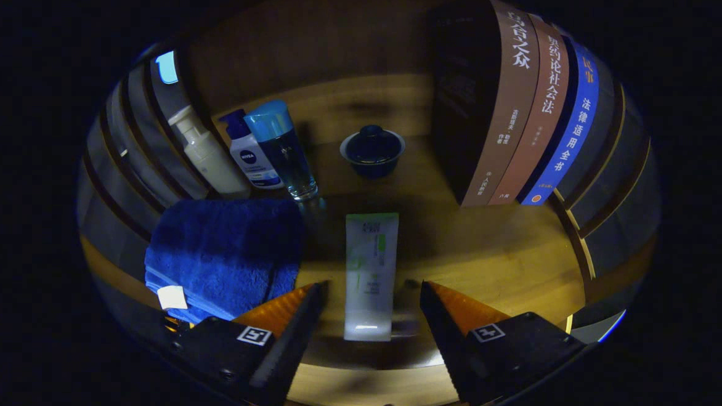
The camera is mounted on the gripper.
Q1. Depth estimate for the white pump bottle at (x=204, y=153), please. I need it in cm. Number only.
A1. 18.0

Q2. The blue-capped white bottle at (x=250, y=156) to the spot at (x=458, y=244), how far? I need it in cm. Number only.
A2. 25.4

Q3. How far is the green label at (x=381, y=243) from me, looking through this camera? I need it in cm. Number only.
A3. 19.0

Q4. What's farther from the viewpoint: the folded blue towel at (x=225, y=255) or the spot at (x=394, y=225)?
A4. spot at (x=394, y=225)

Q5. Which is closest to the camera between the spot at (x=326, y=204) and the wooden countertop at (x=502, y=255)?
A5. wooden countertop at (x=502, y=255)

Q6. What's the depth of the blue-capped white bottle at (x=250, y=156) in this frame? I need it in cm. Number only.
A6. 20.9

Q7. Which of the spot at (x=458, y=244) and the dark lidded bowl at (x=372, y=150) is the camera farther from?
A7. dark lidded bowl at (x=372, y=150)

